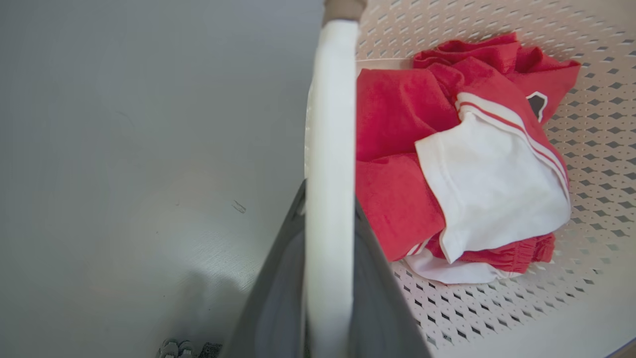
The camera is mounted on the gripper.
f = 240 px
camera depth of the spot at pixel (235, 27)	30.5 cm
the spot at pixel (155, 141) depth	29.9 cm
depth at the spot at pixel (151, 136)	29.8 cm
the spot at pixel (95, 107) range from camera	28.8 cm
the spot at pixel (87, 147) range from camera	29.2 cm
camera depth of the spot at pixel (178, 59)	29.9 cm
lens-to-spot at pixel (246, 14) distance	30.5 cm
